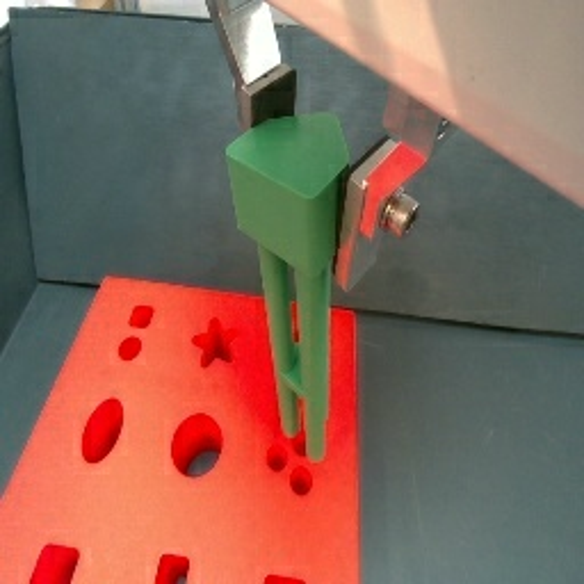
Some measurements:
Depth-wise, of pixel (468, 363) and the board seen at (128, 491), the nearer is the board seen at (128, 491).
